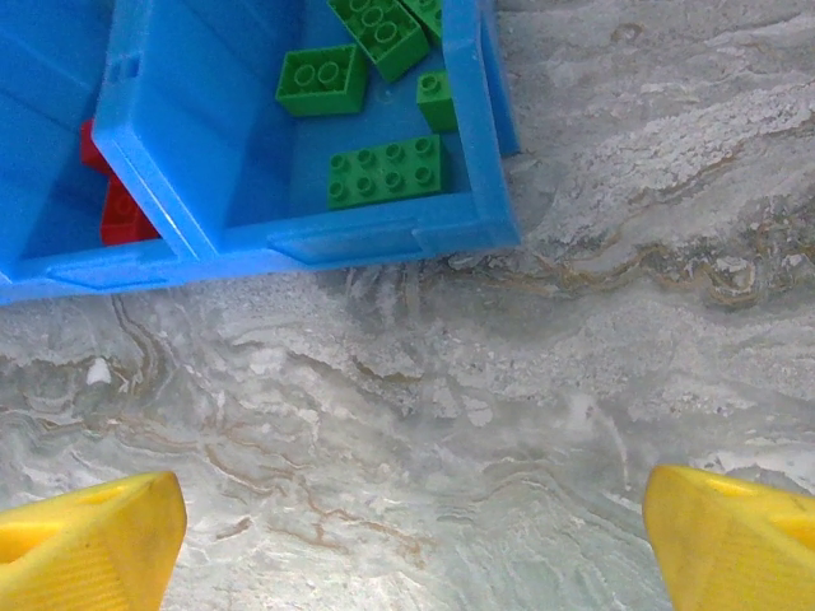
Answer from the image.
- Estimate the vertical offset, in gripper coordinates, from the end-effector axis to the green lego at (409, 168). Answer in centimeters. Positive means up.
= 2.7
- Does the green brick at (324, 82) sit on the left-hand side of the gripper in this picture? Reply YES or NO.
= YES
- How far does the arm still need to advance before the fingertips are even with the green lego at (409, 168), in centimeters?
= 19.1
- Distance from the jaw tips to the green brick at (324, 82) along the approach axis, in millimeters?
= 245
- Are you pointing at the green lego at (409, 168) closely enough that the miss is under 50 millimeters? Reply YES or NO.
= YES
